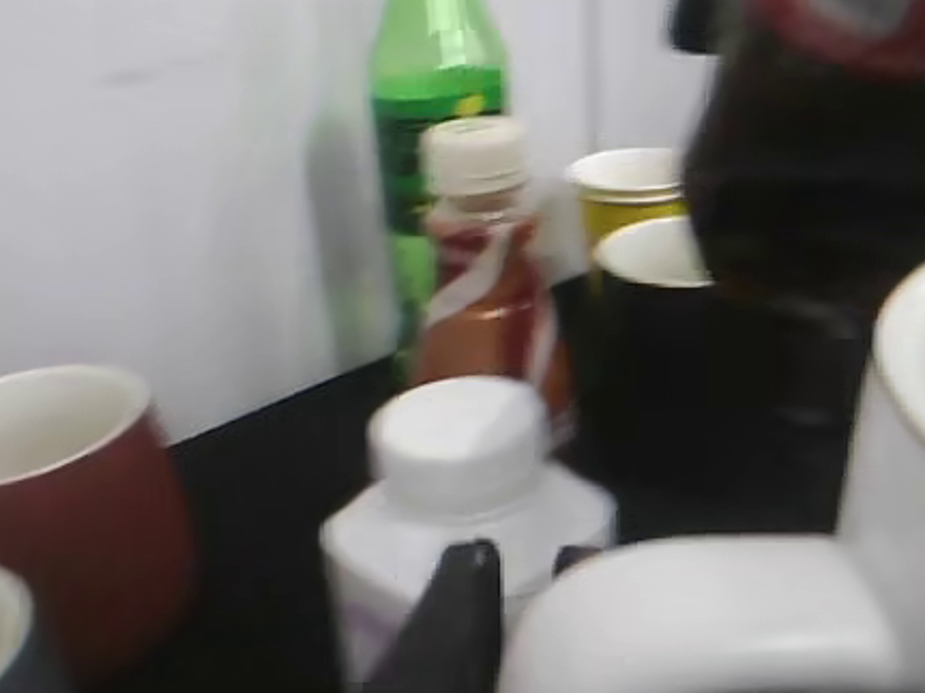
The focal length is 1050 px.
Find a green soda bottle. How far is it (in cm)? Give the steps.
Position in the image: (441, 50)
Edges: (374, 109), (503, 109)
Span in pixels = 503 - 374 = 129 px
Physical span ~ 5.4 cm
Distance = focal length * physical span / span in pixels = 1050 * 5.4 / 129 = 44.0 cm
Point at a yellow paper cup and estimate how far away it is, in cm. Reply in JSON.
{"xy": [632, 185], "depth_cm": 54.9}
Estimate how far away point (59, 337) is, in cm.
42.9
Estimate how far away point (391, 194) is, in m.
0.447
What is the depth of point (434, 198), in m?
0.336
